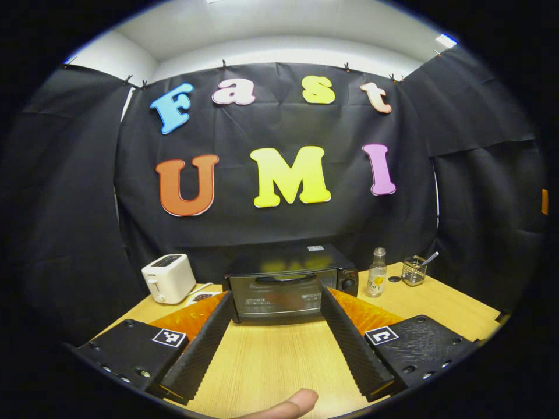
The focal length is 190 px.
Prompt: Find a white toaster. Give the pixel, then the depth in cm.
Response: [168, 277], 50 centimetres

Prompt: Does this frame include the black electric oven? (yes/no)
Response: yes

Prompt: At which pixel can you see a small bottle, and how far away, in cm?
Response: [376, 281], 48 centimetres

